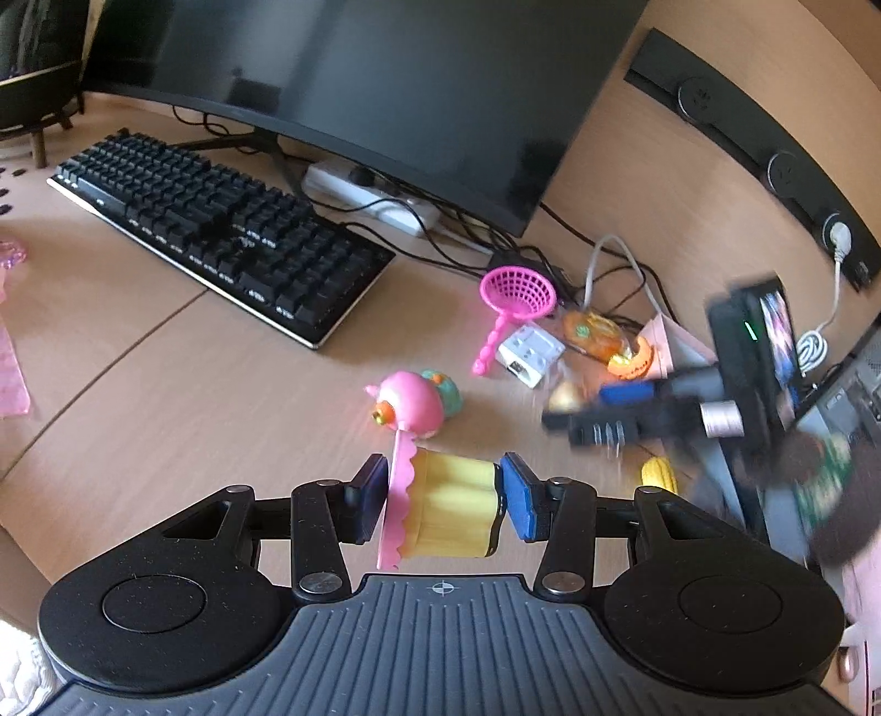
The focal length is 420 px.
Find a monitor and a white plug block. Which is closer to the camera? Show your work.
Monitor: pixel (466, 100), depth ≈ 33.1 cm
White plug block: pixel (530, 351), depth ≈ 39.2 cm
Comparison: 33.1 < 39.2
Closer: monitor
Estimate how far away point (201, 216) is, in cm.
30.9
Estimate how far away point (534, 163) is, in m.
0.350
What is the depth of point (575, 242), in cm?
51.3
